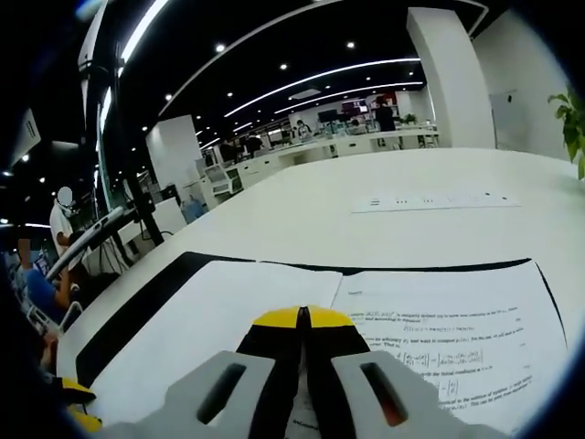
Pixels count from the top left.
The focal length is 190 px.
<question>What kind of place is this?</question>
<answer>An open-plan office</answer>
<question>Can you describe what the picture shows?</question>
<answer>A gripper with yellow-and-black fingertips is over an open document on a white table, with desks and people in a large office behind it.</answer>
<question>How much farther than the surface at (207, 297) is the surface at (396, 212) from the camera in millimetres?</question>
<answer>64 millimeters</answer>
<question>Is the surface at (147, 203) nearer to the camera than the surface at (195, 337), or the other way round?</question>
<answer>the surface at (195, 337)</answer>
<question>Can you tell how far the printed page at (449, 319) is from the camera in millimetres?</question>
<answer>79 millimeters</answer>
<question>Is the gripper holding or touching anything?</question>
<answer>Its closed fingertips are over the middle of the open document, but it's not clear whether they are gripping or touching it.</answer>
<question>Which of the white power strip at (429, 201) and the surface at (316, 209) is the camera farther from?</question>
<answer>the surface at (316, 209)</answer>
